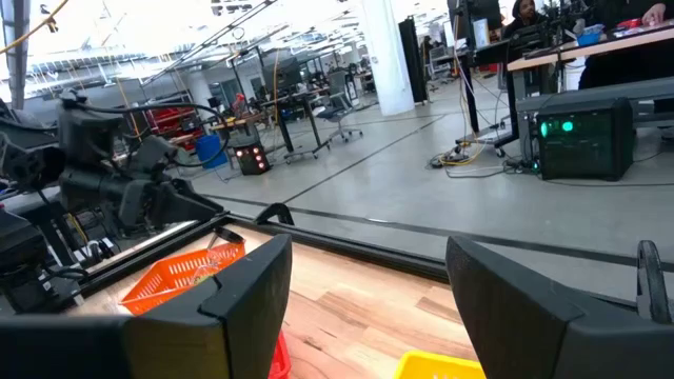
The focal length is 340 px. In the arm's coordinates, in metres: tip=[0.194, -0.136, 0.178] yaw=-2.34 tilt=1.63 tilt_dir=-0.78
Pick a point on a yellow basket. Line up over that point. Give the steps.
Yellow basket: pixel (438, 363)
Where the gripper would land: below the picture
Gap right in the picture ~ 0.022 m
Gap up in the picture ~ 0.089 m
Picture right, in the arm's axes = (cos(yaw), sin(yaw)) = (cos(-2.34), sin(-2.34)) = (-0.696, -0.718)
Picture up, in the arm's axes = (-sin(yaw), cos(yaw)) = (0.718, -0.696)
Move = gap right * picture right + gap up * picture up = 0.022 * (-0.696, -0.718) + 0.089 * (0.718, -0.696) = (0.049, -0.078) m
Target = tip + move = (0.194, -0.136) + (0.049, -0.078) = (0.243, -0.214) m
Length of the move = sqrt(0.049**2 + (-0.078)**2) = 0.092 m
Lined up before moving (within 0.02 m)? 0.092 >= 0.02, so no
